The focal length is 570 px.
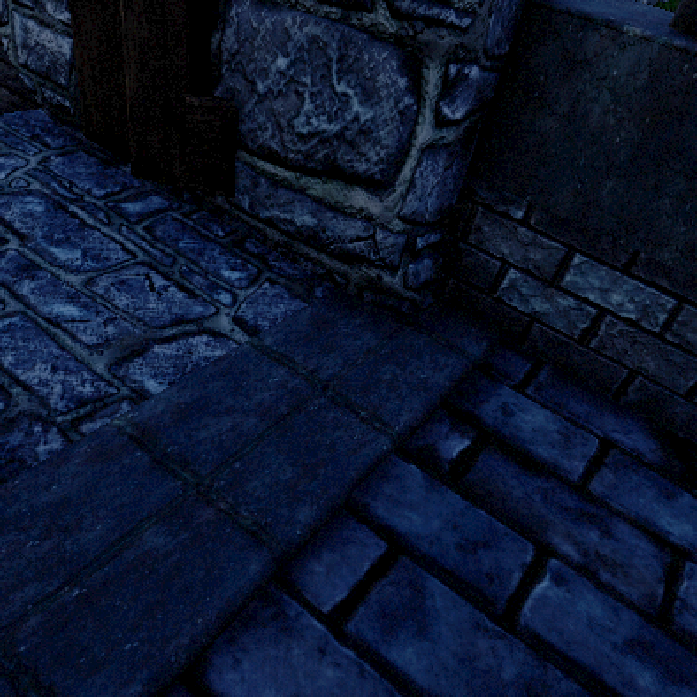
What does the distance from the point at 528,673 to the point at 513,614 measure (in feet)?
0.51

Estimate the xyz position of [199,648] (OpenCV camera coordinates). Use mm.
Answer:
(-310, 622, 1112)

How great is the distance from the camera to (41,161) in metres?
2.55

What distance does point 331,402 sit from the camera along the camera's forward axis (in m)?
1.72

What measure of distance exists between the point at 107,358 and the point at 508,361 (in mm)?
1391

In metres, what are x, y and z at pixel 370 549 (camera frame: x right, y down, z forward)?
(0.05, 0.51, 1.40)

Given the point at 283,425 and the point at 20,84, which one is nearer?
the point at 283,425

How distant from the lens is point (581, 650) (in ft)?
4.21

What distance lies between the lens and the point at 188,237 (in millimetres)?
2306

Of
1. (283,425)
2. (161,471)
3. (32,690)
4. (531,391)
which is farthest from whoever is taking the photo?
(531,391)

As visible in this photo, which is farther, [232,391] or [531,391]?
[531,391]

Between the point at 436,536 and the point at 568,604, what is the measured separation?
0.36 meters

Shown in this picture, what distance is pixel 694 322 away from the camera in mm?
1848

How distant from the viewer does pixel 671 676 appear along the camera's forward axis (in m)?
1.28

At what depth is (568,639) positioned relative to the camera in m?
1.30

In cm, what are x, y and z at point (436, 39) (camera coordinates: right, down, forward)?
(24, -85, 166)

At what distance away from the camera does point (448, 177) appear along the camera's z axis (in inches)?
77.5

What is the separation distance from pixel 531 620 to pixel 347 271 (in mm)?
1344

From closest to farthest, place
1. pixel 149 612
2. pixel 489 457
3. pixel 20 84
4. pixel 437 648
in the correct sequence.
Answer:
pixel 149 612 < pixel 437 648 < pixel 489 457 < pixel 20 84

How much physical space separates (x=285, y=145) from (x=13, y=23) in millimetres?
1645

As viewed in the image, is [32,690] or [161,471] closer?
[32,690]

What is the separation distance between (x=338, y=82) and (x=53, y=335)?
3.89 ft

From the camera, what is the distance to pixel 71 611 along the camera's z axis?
1.09 m
